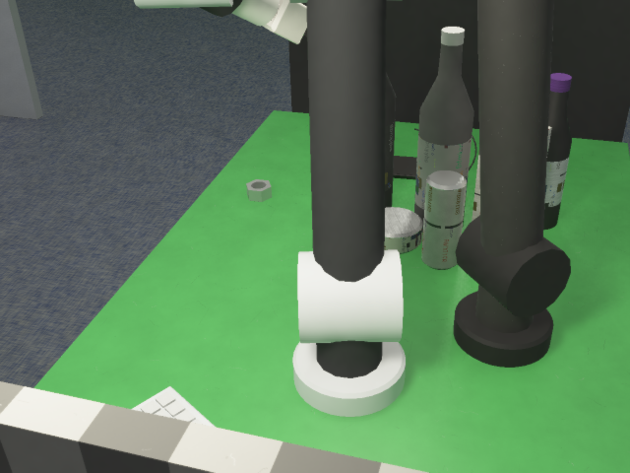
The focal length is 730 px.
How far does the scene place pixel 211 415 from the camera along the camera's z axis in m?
0.799

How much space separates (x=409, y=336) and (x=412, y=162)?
46.7 cm

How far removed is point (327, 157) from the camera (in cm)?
70.1

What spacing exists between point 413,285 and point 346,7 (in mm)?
449

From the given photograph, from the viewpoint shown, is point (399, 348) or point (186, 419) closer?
point (186, 419)

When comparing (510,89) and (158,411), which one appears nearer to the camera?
(510,89)

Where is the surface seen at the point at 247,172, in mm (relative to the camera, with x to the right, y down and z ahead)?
(-120, -113, 1288)

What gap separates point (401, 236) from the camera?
1.038 m

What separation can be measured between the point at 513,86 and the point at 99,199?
7.056 ft

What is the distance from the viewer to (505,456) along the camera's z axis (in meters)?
0.741

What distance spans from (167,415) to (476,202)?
505 mm

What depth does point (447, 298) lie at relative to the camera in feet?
3.171

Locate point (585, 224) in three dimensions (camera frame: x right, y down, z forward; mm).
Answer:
(415, -19, 1114)

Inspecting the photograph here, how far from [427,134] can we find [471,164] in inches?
11.76

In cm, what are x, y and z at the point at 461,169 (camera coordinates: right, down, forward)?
(21.0, -9.6, 104.4)

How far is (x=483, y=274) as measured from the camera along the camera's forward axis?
2.674 ft

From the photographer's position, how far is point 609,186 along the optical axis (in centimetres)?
121.2

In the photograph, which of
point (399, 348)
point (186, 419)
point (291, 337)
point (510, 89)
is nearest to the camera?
point (510, 89)

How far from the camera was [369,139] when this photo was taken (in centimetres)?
69.4

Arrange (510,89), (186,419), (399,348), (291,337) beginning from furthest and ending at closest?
(291,337), (399,348), (186,419), (510,89)

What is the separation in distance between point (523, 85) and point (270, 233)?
1.743ft

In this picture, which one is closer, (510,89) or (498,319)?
(510,89)

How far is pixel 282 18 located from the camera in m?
0.906
